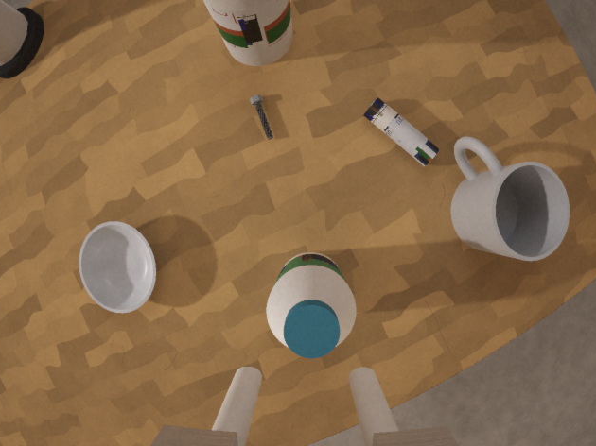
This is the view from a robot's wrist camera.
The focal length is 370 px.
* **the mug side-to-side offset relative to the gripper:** right 203 mm
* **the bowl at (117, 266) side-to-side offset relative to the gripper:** left 180 mm
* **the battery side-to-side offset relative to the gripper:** right 81 mm
